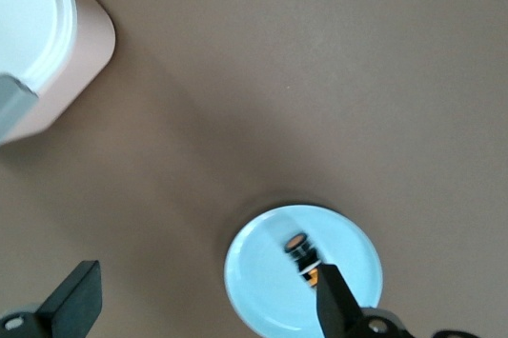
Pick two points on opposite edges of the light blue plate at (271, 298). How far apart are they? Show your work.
Real span ≈ 18.5 cm
Edges: (243, 319), (359, 227)
Apparent span = √((359 − 243)² + (319 − 227)²) = 148 px
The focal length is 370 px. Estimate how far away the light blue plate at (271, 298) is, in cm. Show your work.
Distance from the camera = focal length × real span ÷ apparent span = 370 × 18.5 ÷ 148 = 46.2 cm
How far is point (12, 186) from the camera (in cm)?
50.3
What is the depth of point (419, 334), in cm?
44.8
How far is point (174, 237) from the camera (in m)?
0.477
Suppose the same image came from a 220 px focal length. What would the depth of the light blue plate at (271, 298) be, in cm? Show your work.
Distance from the camera = focal length × real span ÷ apparent span = 220 × 18.5 ÷ 148 = 27.5 cm
